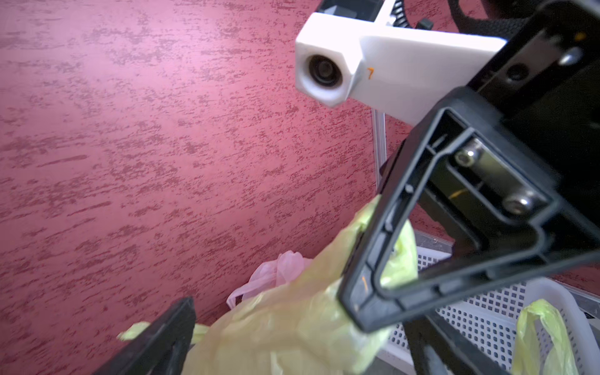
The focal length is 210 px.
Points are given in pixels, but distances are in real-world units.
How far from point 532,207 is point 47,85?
0.57 m

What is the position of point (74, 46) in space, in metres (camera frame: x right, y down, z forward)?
(-0.363, -0.214, 0.343)

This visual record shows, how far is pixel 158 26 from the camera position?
39.7 centimetres

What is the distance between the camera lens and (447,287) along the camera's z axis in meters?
0.07

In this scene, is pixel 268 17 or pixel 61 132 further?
pixel 268 17

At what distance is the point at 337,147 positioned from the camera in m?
0.72

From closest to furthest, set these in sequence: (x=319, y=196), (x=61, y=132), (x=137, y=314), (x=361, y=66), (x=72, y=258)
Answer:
(x=361, y=66) → (x=61, y=132) → (x=72, y=258) → (x=137, y=314) → (x=319, y=196)

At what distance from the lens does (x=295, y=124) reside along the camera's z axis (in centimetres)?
60.4

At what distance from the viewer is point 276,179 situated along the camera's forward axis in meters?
0.60

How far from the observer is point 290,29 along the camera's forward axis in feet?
1.79

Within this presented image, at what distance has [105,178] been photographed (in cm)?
39.5

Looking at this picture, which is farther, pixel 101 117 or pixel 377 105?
pixel 101 117

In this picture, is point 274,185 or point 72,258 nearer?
point 72,258

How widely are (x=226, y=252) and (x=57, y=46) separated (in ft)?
1.56

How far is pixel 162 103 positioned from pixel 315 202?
48.0cm

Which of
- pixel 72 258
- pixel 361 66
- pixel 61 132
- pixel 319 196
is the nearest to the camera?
pixel 361 66

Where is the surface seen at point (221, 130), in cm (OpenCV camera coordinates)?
(-17.8, -12.1, 49.4)

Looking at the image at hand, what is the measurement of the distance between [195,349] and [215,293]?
49.2cm

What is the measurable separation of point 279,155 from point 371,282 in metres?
0.54

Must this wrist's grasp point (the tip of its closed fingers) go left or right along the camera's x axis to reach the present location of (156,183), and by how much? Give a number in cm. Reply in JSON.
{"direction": "left", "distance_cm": 29.6}

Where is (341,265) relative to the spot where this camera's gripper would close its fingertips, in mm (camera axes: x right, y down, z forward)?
(18, -20, -9)

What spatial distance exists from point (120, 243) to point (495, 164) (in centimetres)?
56.8

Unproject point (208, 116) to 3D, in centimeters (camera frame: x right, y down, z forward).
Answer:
(-20.0, -14.6, 47.2)

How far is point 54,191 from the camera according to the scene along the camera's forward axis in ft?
1.19

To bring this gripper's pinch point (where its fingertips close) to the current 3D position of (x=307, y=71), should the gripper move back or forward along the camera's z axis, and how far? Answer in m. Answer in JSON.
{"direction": "forward", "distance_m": 0.018}

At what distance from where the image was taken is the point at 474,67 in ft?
0.27

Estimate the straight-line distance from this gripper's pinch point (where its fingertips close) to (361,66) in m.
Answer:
0.11
